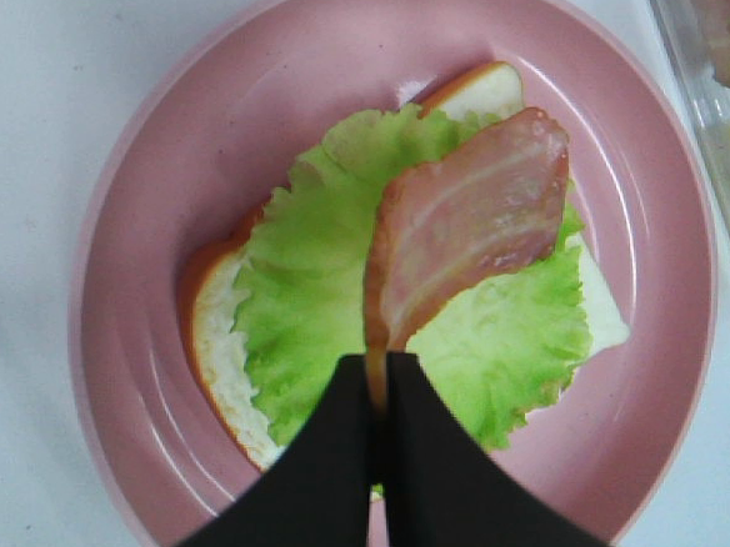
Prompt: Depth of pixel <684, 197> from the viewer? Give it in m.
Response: 0.213 metres.

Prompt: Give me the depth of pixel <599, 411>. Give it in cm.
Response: 23.6 centimetres.

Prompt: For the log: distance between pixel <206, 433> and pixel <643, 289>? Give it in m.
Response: 0.162 metres.

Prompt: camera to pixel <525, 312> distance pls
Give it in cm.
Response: 19.9 centimetres.

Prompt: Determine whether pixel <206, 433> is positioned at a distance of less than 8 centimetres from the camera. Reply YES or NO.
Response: NO.

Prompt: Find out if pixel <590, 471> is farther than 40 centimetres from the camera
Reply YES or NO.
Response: NO.

